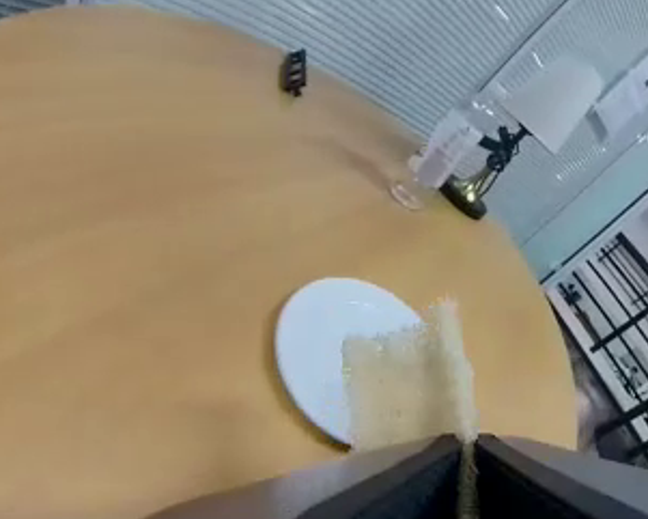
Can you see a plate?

Yes

